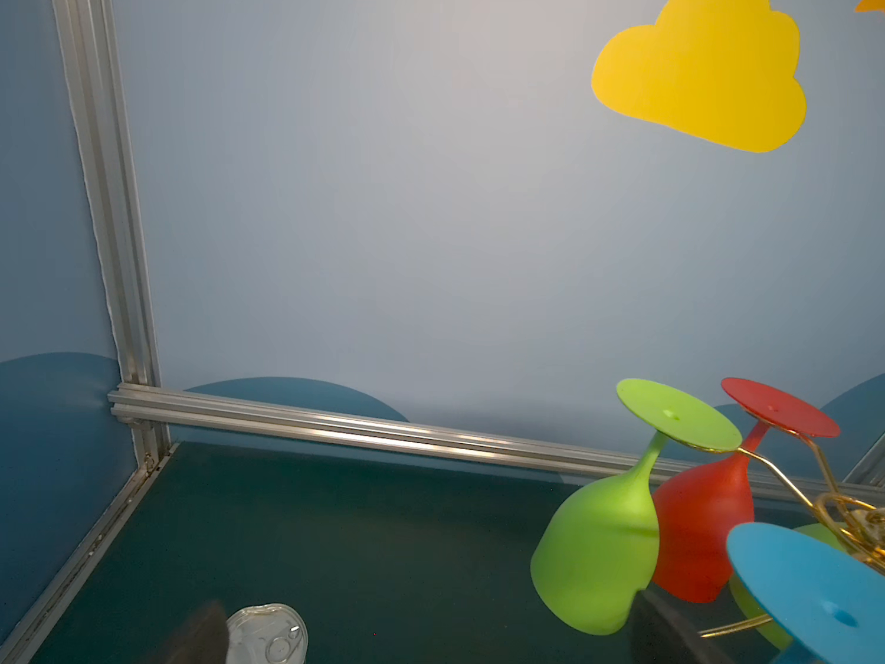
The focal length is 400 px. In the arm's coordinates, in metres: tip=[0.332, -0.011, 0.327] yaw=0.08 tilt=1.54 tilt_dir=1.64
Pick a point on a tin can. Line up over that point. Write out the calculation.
Tin can: pixel (265, 650)
Going straight down, the gripper lands: below the picture
Error right in the picture ≈ -0.070 m
Error up in the picture ≈ 0.127 m
Picture right, in the arm's axes = (cos(yaw), sin(yaw)) = (cos(0.08), sin(0.08)) = (0.997, 0.080)
Picture up, in the arm's axes = (-sin(yaw), cos(yaw)) = (-0.080, 0.997)
Move = error right · picture right + error up · picture up = -0.070 · (0.997, 0.080) + 0.127 · (-0.080, 0.997) = (-0.080, 0.121) m
Goal = tip + move = (0.332, -0.011) + (-0.080, 0.121) = (0.252, 0.110) m
Distance to move = √((-0.080)² + 0.121²) = 0.145 m
Already lined up (within 0.02 m)? 0.145 ≥ 0.02, so no
